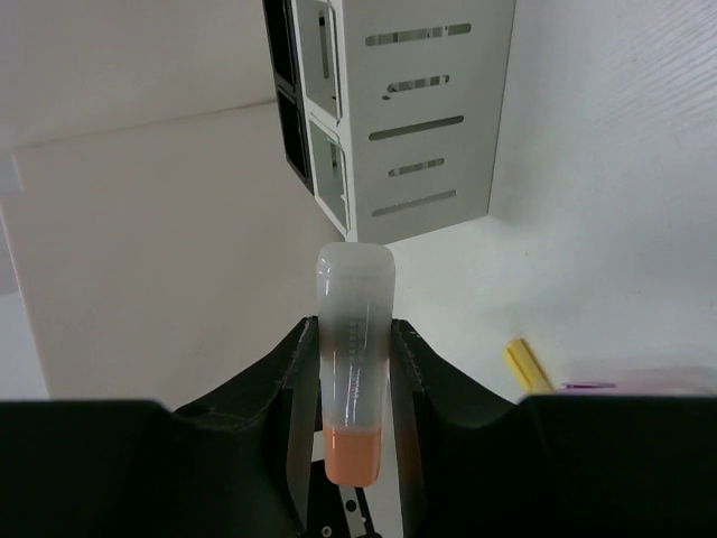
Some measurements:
Operator: How far is the spot at column 245, row 331 from me, looking through this camera?
Robot: 802 millimetres
Operator: Estimate the distance from the camera to the spot at column 50, row 300.
Robot: 719 millimetres
Operator: Depth estimate for the spot at column 391, row 247, please.
Robot: 629 millimetres
Operator: Which of the spot at column 401, row 42 and the spot at column 519, row 211 is at the front, depth-wise?
Robot: the spot at column 401, row 42
